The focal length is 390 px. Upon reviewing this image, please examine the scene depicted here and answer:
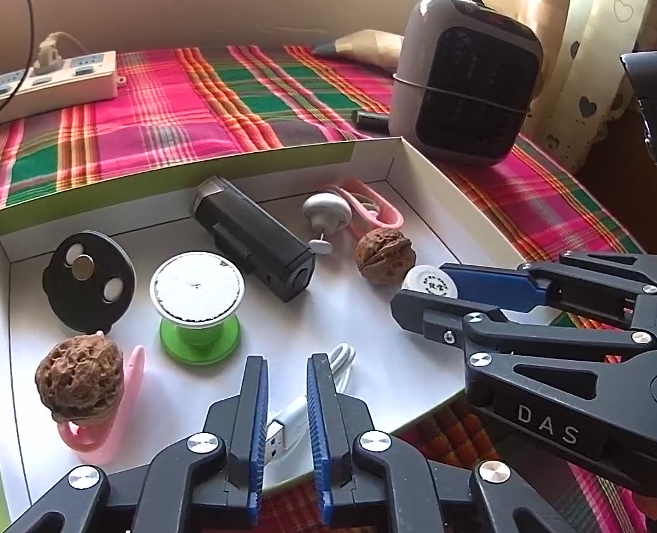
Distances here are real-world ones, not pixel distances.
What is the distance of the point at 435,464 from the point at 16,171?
284 millimetres

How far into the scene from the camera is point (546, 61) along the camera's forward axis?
0.401 meters

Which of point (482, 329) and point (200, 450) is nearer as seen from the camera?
point (200, 450)

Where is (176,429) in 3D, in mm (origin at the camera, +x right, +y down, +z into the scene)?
(-54, 60, 124)

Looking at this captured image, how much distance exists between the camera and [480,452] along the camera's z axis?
145 mm

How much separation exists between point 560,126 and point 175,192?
0.905 meters

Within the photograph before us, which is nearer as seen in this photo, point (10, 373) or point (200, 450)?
point (200, 450)

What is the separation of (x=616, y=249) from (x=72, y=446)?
416 millimetres

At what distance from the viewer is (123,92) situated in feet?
0.953

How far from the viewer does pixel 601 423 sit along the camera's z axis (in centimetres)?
7.1

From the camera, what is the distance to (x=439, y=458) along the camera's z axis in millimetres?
140

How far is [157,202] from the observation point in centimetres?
17.6

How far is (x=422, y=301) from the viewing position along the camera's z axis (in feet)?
0.528

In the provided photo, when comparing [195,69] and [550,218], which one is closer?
[550,218]

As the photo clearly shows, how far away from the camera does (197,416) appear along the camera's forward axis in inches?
5.11

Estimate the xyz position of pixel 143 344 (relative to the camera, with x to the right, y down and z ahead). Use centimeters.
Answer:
(-7.4, 3.2, 14.3)

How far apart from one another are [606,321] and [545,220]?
17.8 centimetres
